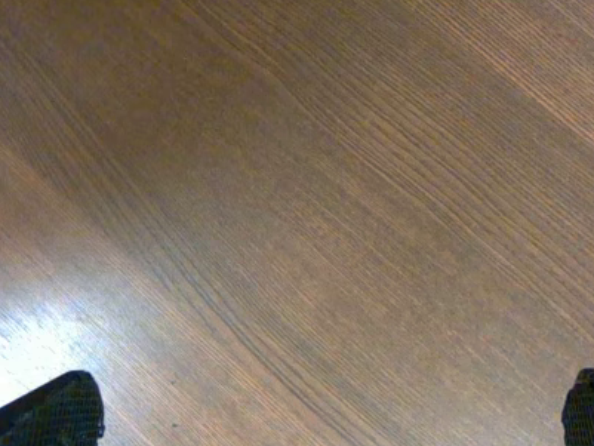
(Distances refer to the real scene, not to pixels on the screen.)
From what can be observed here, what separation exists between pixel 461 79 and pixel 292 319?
0.210 metres

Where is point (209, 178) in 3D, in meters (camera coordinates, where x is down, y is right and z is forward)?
(-0.034, -0.065, 0.372)

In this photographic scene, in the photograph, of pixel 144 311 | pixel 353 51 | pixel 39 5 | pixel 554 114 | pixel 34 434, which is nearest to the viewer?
pixel 34 434

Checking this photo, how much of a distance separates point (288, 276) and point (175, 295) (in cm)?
8.9

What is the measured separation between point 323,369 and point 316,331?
28 mm

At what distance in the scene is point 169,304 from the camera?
37.6 centimetres

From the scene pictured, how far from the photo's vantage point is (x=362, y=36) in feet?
1.140

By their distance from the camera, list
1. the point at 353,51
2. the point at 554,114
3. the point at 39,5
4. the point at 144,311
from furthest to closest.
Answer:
the point at 39,5 > the point at 144,311 > the point at 353,51 > the point at 554,114

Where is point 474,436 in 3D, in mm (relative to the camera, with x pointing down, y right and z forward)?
(147, 123, 320)

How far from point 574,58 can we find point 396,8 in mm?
129

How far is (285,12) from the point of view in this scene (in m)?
0.362

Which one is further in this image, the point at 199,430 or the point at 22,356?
the point at 22,356

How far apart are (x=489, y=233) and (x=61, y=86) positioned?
0.352 metres

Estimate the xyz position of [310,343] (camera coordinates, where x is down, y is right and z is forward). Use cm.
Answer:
(8.7, 1.0, 34.9)

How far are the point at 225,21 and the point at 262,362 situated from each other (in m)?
0.258

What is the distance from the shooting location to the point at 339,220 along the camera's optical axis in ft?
1.137

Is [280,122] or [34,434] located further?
[280,122]

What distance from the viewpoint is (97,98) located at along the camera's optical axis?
15.61 inches

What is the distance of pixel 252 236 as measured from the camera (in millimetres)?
362

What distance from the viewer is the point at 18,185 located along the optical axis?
1.347 feet

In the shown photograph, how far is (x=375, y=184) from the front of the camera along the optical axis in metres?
0.341

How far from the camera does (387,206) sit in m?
0.339

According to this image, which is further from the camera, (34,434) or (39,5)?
(39,5)
